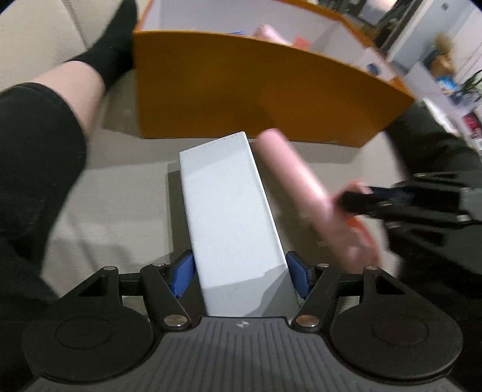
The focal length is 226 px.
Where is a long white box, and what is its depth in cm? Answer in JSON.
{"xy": [232, 211], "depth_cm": 13.5}
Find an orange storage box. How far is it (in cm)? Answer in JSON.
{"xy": [241, 91], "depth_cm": 17.5}
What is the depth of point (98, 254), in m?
0.152
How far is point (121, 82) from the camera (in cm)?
23.5
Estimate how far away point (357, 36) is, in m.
0.235
